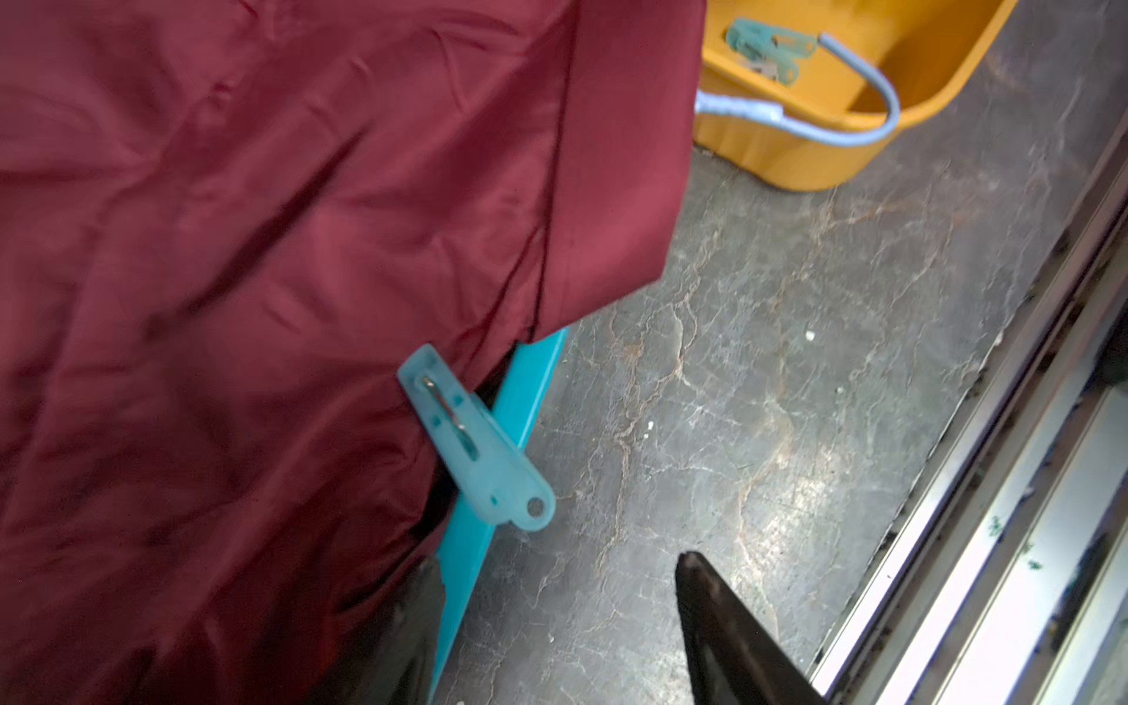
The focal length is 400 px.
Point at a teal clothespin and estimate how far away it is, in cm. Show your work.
Location: (761, 42)
Edge pixels: (731, 25), (796, 59)
Size in the image = √((796 − 731)² + (59 − 25)²) = 73 px
Physical size ≈ 4.8 cm
Distance = focal length × physical size ÷ size in the image = 400 × 4.8 ÷ 73 = 26.3 cm
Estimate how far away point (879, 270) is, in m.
0.228
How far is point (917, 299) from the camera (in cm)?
22.2
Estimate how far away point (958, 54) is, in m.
0.197
